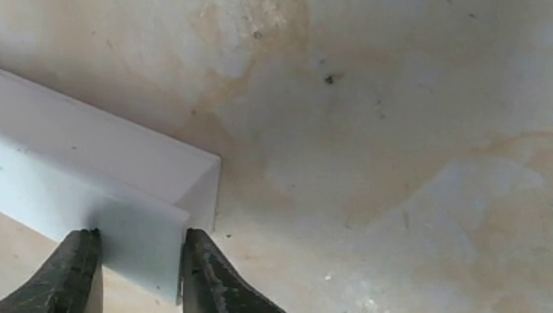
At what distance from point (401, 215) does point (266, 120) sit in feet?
0.11

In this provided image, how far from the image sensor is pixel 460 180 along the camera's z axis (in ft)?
0.41

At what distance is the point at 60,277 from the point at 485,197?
0.262 ft

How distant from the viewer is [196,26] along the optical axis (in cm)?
13.2

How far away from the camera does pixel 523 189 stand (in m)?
0.12

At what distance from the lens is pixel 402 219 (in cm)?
13.7

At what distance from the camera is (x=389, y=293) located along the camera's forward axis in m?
0.15

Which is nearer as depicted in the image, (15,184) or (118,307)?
(15,184)

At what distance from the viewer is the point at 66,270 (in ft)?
0.35

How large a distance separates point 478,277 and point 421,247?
0.01m

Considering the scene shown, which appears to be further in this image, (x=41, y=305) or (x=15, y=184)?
(x=15, y=184)

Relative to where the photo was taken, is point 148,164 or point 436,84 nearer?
point 436,84

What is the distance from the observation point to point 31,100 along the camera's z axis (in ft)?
0.50

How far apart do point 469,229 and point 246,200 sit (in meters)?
0.05

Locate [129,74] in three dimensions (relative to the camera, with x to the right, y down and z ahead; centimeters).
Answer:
(-3.5, -2.0, 14.7)

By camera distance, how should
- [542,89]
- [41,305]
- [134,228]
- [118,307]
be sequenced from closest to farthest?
[41,305] → [542,89] → [134,228] → [118,307]

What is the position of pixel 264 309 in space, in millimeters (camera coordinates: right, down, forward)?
(-2, 23, 95)

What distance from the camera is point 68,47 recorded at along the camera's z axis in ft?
0.49

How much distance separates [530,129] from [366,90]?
1.11 inches

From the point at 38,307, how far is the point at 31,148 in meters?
0.06

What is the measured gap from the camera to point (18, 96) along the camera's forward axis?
0.501 ft

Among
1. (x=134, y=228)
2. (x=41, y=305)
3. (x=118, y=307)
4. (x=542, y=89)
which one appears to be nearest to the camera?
(x=41, y=305)

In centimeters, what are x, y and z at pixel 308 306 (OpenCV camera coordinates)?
(0.7, 3.8, 16.4)
